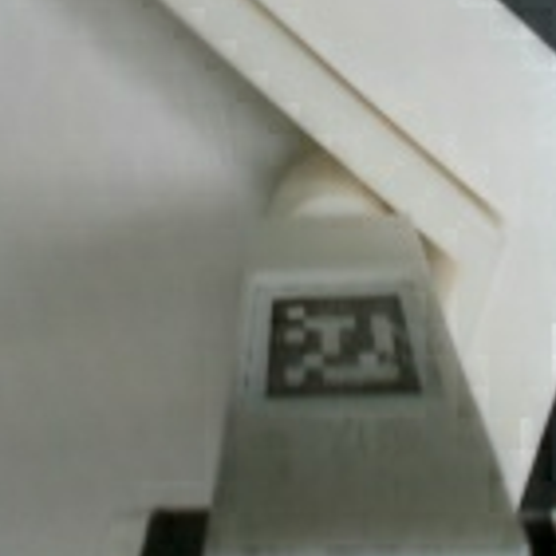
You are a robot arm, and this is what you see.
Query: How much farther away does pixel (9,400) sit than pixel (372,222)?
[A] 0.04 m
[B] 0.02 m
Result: A
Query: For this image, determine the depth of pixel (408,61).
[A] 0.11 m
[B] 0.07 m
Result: A
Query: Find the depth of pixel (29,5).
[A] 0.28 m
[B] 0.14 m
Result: B
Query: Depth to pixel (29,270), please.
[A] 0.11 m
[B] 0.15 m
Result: B
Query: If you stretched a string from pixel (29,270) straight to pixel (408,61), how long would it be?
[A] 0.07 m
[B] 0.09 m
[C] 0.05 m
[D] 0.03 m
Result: B
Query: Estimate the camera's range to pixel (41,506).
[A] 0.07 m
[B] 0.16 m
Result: B
